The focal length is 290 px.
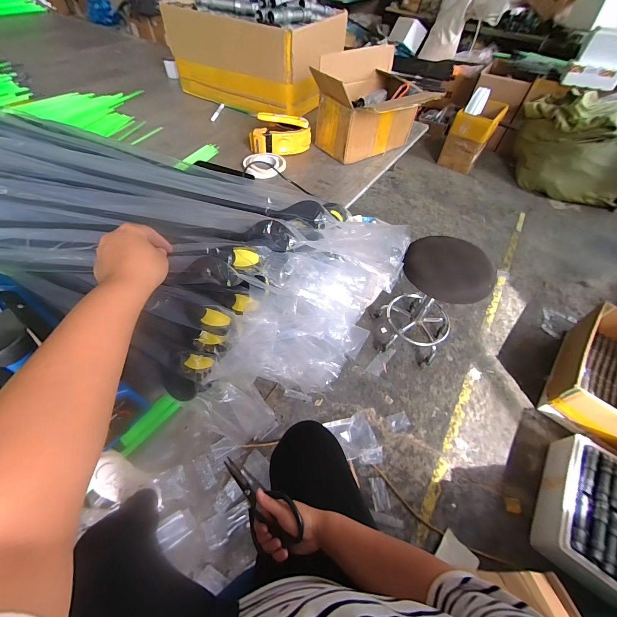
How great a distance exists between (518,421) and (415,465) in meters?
0.412

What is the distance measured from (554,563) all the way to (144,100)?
1.867 metres

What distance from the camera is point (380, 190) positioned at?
199.4cm

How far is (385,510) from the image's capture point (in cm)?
93.7

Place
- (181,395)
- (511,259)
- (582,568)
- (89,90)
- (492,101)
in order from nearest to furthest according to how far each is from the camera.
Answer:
1. (181,395)
2. (582,568)
3. (89,90)
4. (511,259)
5. (492,101)

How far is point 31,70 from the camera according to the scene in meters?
1.043

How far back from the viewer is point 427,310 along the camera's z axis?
3.839 ft

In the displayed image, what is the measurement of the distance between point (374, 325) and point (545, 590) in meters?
0.951

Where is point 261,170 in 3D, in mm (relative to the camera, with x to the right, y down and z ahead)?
(-117, -347, 721)

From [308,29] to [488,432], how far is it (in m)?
1.395

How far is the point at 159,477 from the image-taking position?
96.6cm

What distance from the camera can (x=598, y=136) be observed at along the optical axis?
1647 millimetres

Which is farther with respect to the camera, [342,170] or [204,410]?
[342,170]

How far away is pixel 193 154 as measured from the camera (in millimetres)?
762

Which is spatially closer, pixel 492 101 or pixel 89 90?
pixel 89 90

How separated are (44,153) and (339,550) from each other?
898 mm

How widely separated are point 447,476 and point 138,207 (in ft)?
3.838

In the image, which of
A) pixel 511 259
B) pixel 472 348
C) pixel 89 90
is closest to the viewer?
pixel 89 90

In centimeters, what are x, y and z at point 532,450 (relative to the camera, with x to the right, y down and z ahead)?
(76.9, 48.6, 98.8)

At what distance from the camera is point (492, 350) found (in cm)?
122.9

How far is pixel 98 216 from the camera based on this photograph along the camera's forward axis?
17.36 inches

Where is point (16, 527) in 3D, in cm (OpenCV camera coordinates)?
(-16.5, 12.4, 16.2)
